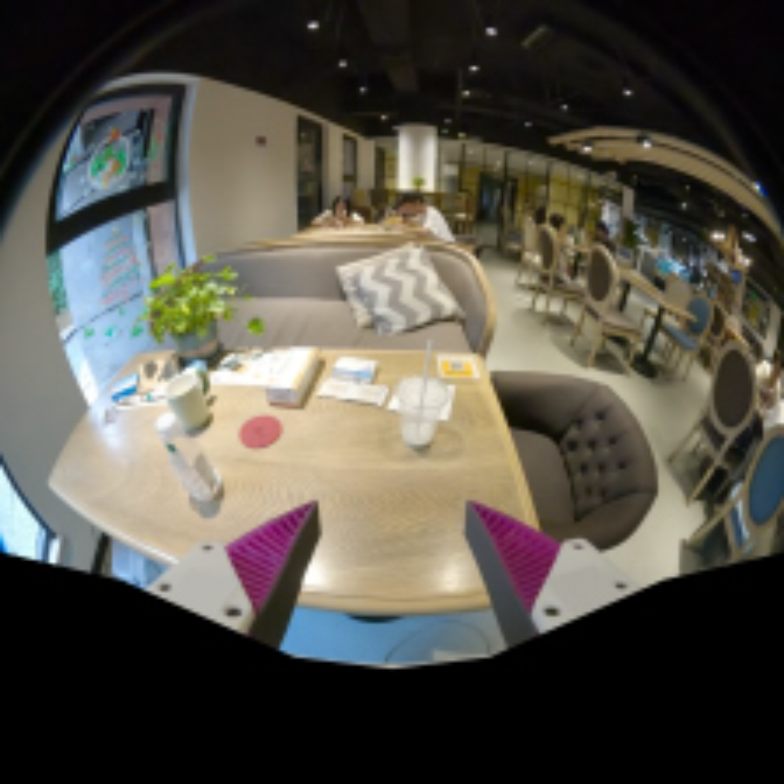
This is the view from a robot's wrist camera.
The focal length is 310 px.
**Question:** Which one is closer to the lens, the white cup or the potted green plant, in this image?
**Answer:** Going with the white cup.

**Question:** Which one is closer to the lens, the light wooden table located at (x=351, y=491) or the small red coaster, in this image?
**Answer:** Going with the light wooden table.

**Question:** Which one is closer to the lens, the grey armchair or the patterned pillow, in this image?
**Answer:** Going with the grey armchair.

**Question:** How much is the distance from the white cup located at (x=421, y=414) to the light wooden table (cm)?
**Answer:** Roughly 16.9 cm.

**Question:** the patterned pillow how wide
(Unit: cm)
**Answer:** My estimate is 43.5 cm.

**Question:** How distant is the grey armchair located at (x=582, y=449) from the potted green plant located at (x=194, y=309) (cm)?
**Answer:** Roughly 114.9 cm.

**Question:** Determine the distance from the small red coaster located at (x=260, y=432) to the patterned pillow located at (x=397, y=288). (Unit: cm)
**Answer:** Best guess: 99.3 cm.

